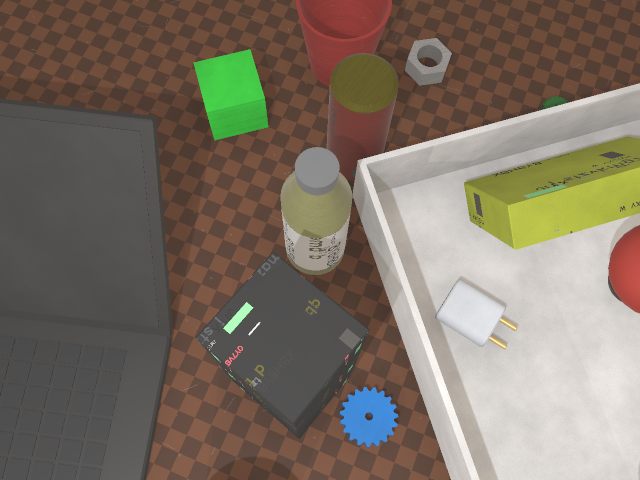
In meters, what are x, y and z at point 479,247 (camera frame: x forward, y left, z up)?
(0.608, -0.145, -0.007)

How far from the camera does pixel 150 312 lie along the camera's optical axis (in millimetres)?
553

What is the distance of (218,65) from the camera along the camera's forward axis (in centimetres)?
60.8

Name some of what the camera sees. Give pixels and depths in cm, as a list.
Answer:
- cube [232, 94]: 59.9 cm
- can [360, 109]: 50.7 cm

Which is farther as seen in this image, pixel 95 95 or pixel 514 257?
pixel 95 95

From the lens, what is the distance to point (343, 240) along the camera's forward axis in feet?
1.80

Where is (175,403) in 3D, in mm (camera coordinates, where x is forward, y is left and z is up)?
(563, 121, -137)

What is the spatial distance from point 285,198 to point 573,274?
11.17 inches

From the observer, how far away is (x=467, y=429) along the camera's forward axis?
0.56 metres

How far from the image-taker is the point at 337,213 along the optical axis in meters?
0.48

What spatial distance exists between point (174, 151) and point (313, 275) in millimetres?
181

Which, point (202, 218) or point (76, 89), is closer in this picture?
point (202, 218)

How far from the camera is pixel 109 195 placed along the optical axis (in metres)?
0.49

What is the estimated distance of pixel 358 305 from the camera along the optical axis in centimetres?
59.2

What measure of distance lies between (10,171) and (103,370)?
0.594 feet

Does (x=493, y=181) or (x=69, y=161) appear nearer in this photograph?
(x=69, y=161)

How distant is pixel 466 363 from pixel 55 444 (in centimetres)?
34.5

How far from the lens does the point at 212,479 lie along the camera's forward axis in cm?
54.4
